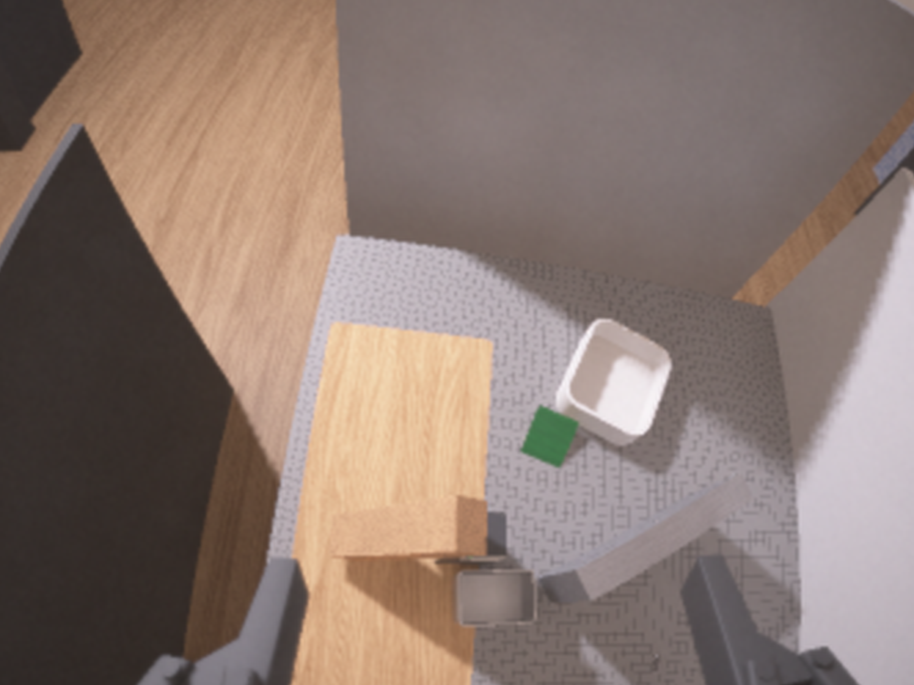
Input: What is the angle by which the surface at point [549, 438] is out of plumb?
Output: About 71°
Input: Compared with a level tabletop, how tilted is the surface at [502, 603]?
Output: About 0°
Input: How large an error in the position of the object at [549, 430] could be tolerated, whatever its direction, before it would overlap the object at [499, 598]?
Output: About 5.3 inches
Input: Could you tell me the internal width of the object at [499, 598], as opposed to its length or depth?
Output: About 2.1 inches
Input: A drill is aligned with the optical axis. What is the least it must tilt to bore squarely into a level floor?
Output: About 28°
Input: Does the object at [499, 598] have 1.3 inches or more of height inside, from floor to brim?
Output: Yes
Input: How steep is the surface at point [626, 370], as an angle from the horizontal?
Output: About 1°
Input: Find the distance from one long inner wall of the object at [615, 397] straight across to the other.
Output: About 4.3 inches
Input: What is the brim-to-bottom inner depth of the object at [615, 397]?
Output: About 1.6 inches
